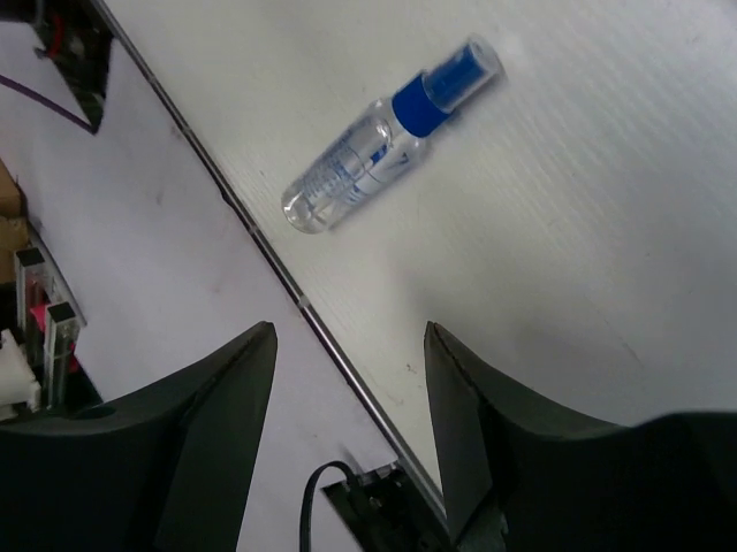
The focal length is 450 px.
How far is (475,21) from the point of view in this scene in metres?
0.182

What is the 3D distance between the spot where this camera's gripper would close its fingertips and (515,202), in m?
0.098

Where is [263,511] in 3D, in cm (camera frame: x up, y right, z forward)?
(-24.1, -11.2, 47.2)

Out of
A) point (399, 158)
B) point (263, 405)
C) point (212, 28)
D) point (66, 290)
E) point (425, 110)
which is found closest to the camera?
point (263, 405)

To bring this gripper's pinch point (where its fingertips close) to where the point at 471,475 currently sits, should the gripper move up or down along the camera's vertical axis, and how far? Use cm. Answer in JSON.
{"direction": "down", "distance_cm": 2.0}

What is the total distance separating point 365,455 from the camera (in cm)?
32.1

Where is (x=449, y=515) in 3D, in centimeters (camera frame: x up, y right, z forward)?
(-5.7, 2.0, 11.0)

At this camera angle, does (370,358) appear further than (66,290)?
No

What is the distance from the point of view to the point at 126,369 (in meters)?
0.627

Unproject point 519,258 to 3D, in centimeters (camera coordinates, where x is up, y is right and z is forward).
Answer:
(1.1, 6.8, 20.2)

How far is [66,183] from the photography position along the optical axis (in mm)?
548

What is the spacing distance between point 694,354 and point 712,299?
0.077 ft

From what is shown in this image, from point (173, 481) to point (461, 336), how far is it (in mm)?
183

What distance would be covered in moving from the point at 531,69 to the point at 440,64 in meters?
0.035

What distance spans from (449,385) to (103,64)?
427 millimetres

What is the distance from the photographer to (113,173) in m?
0.445

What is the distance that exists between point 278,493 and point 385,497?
16.1cm

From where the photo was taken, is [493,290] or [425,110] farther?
[493,290]

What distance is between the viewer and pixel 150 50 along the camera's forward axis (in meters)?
0.338

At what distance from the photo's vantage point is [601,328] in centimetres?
18.8

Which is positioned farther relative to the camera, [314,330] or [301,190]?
[314,330]

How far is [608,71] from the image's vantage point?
0.519ft

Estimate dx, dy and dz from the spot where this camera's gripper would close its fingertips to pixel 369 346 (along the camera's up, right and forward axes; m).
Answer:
(-0.024, 0.006, 0.136)

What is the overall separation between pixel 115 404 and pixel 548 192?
169 millimetres

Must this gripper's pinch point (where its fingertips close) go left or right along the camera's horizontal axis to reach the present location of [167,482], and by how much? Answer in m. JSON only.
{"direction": "left", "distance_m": 0.026}

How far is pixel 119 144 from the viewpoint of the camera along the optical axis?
0.416m

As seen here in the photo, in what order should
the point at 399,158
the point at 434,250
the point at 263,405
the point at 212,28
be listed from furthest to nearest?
the point at 212,28 → the point at 434,250 → the point at 399,158 → the point at 263,405
